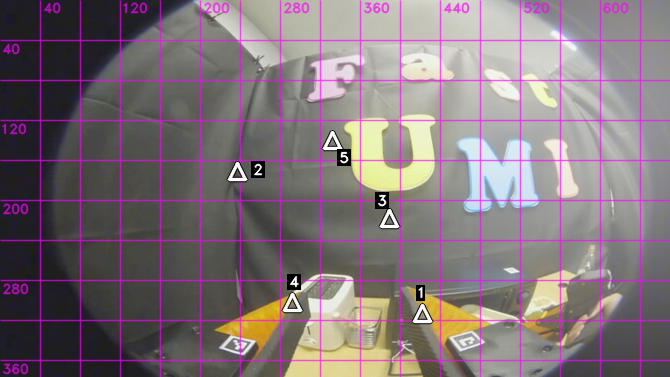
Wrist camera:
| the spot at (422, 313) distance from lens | 8.7 centimetres. |
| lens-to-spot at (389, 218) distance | 66.2 centimetres. |
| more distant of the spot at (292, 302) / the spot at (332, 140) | The spot at (332, 140). |
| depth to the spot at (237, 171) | 85.2 centimetres. |
